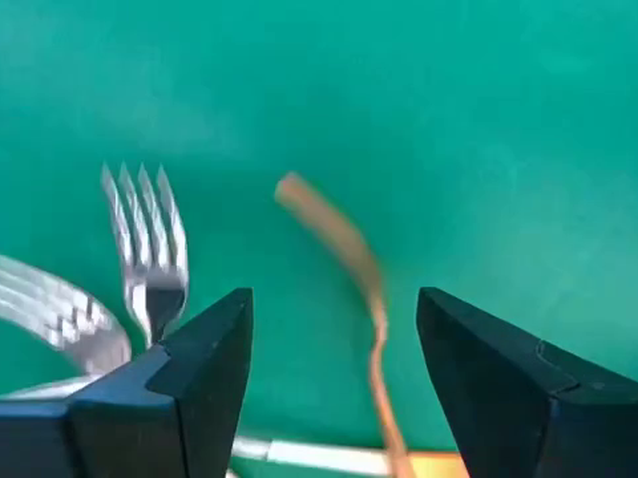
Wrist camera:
Input: As viewed from the wrist camera, by how much is the gold fork handle near (339, 252) above or below the gripper's line?
Output: Shift 2 mm up to line up.
Input: Would the gripper still be short of the gold fork handle near (339, 252) after advancing 52 mm in the direction it points? (Y/N)
Output: N
